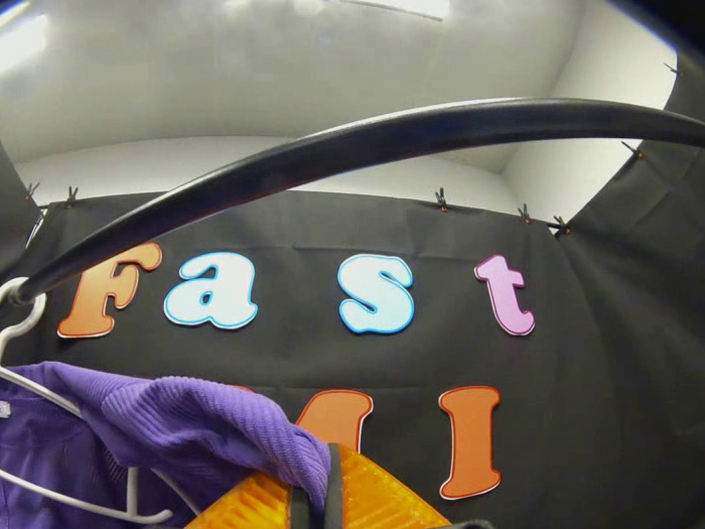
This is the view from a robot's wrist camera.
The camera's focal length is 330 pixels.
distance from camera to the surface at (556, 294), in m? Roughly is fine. 0.95 metres
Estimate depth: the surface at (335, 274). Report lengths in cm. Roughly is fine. 84 centimetres
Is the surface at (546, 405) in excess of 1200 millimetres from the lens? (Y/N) N
